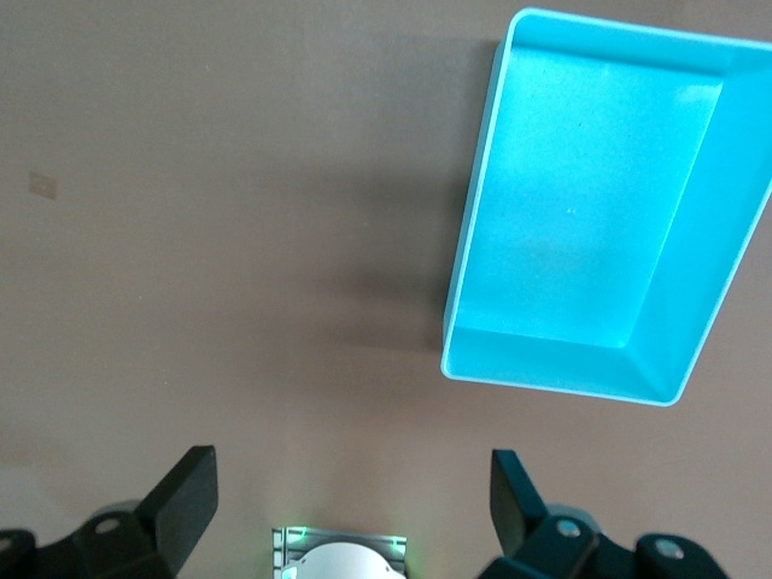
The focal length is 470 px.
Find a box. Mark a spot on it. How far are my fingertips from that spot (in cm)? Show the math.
Where the fingertips would meet: at (358, 461), depth ≈ 16.4 cm
Box: at (545, 362), depth ≈ 49.9 cm
Ahead = object depth - fingertip depth = 49.9 - 16.4 = 33.5 cm
Right of the fingertips ≈ 17.9 cm
Down from the fingertips ≈ 1.6 cm
Distance = sqrt(ahead^2 + right^2 + down^2) = sqrt(33.5^2 + 17.9^2 + 1.6^2) = 38.0 cm
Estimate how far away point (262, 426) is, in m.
0.611
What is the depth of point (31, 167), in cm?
49.5
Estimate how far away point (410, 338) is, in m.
0.556
